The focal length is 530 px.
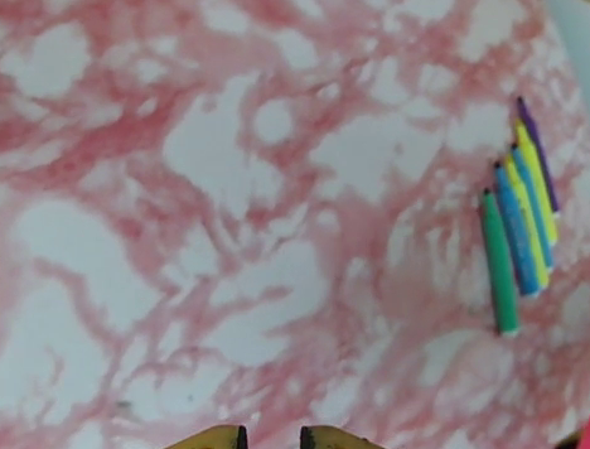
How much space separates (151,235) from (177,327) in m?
0.05

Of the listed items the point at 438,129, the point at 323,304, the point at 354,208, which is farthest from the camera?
the point at 438,129

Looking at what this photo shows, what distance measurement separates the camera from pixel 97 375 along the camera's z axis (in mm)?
236

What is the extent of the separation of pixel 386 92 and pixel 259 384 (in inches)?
8.66

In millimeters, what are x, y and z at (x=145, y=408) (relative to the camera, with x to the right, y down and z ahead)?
(-72, 91, 246)

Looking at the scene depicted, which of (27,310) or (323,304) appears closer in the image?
(27,310)

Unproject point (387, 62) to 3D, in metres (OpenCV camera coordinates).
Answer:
(0.069, -0.119, 0.382)

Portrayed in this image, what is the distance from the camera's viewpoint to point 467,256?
398mm

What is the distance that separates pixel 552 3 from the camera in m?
0.63

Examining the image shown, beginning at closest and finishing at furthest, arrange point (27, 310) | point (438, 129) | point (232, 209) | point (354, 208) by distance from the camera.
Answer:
point (27, 310), point (232, 209), point (354, 208), point (438, 129)

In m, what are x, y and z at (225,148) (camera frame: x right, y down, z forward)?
(-0.039, -0.042, 0.294)

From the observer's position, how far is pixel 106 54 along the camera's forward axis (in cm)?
26.1

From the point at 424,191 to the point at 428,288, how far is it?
0.07 meters

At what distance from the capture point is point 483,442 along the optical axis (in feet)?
1.25

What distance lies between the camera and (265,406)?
0.28 m

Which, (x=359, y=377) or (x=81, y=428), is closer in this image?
(x=81, y=428)

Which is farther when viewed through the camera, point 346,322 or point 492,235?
point 492,235

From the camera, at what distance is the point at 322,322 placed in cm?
31.3

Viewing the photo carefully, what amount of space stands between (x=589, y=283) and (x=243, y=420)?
0.43 metres

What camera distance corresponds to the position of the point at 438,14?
1.421 feet

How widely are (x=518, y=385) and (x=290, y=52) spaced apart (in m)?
0.33

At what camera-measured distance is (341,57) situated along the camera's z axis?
355mm

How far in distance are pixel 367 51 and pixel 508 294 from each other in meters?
0.22
